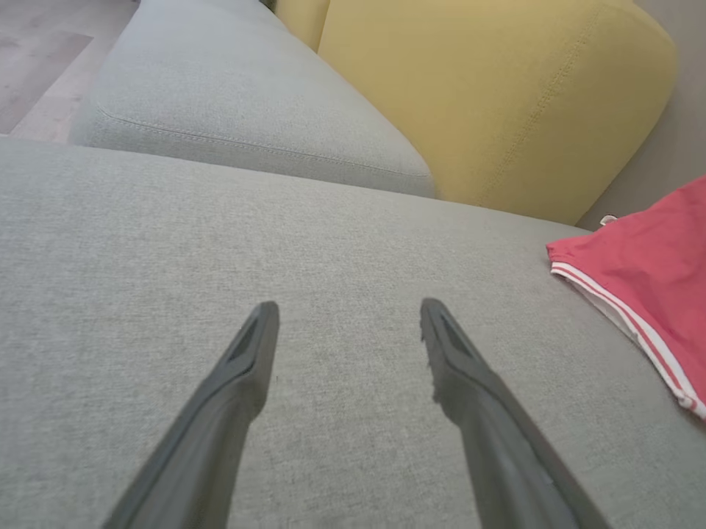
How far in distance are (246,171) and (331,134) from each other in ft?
0.86

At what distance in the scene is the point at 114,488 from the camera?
0.366ft

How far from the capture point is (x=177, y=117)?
457 millimetres

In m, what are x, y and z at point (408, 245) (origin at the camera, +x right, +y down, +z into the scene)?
(0.046, -0.016, 0.301)

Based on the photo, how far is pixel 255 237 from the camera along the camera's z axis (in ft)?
0.79

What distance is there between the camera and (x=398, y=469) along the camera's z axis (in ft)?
0.49

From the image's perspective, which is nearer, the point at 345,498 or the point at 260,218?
the point at 345,498

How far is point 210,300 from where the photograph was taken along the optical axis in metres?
0.18

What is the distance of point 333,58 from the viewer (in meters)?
1.24

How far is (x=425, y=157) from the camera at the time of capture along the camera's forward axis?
75.5 centimetres

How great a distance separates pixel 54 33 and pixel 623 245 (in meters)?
2.34

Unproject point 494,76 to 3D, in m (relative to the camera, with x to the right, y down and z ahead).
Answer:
(0.237, -0.316, 0.613)

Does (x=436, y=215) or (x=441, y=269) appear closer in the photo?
(x=441, y=269)

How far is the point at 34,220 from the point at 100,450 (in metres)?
0.15

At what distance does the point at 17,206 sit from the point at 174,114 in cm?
30.6

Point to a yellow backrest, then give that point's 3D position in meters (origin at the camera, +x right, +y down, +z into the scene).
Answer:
[494,96], at (0.236, -0.280, 0.609)

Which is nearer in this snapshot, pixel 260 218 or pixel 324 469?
pixel 324 469

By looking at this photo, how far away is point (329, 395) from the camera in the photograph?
0.16m
